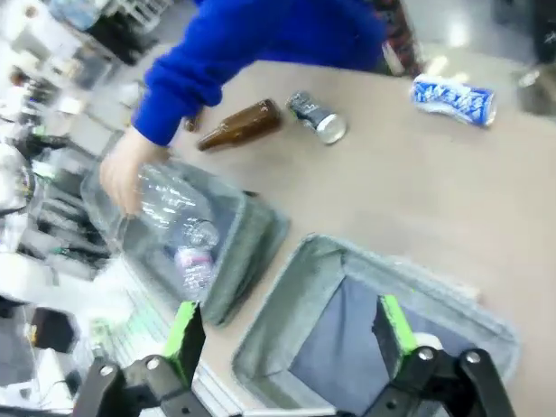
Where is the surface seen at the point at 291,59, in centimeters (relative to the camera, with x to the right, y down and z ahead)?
(3.4, -36.8, 74.5)

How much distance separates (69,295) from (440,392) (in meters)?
0.938

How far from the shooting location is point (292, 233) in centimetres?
51.0

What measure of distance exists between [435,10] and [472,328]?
2065 millimetres

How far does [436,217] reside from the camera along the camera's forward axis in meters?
0.402

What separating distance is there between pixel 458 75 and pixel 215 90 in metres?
1.484

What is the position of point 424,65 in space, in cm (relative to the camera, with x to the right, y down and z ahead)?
(78.3, -77.0, 150.7)

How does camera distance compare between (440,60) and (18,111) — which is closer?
(440,60)

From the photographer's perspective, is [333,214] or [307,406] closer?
[307,406]

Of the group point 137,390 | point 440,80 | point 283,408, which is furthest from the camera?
point 440,80

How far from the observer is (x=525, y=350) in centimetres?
27.4

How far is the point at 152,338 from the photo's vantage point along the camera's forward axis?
76.8 cm

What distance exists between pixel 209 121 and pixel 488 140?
59.7cm

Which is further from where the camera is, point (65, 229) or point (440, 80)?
point (65, 229)

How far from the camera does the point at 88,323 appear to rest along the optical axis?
31.94 inches

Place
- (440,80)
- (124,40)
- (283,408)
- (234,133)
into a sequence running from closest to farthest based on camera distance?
1. (283,408)
2. (440,80)
3. (234,133)
4. (124,40)

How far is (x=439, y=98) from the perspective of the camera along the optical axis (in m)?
0.423

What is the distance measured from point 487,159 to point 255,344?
40.7 cm

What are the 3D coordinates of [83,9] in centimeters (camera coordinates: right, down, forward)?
(-243.0, -248.2, 298.5)

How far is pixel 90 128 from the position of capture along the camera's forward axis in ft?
9.494

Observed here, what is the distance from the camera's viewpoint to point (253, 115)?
603 mm

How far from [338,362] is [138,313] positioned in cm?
65.8

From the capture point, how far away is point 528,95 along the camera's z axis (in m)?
1.147
